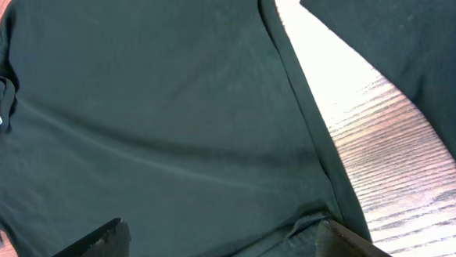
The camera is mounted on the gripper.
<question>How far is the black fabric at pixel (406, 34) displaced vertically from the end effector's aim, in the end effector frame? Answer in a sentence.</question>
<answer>Moving 2.6 inches up aligns it.</answer>
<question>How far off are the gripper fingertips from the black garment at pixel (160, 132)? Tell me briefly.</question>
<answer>8.1 inches away.</answer>
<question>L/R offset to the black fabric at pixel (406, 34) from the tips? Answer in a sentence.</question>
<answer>It comes to 4.8 inches to the right.</answer>
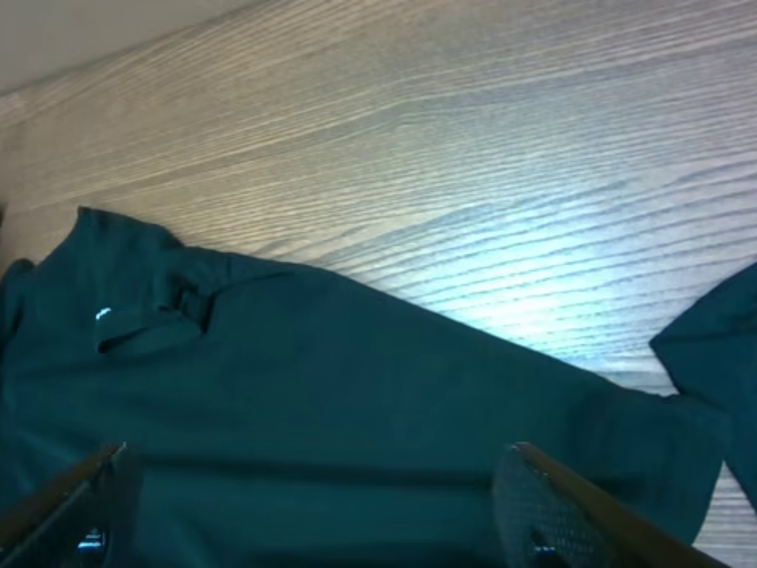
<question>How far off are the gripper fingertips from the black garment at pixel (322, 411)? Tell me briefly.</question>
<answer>12.5 inches away.</answer>
